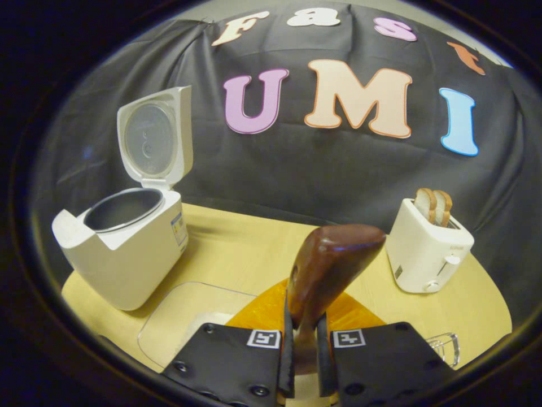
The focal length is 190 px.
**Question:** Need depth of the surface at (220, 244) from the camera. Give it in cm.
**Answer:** Roughly 45.7 centimeters from the viewpoint.

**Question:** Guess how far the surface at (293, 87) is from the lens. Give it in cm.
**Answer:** The camera is 51.1 centimeters from the surface at (293, 87).

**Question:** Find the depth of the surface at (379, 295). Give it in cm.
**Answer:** Roughly 26.7 centimeters.

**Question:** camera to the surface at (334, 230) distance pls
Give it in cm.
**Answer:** About 6.9 centimeters.

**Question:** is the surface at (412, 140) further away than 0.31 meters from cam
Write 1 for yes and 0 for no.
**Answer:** 1

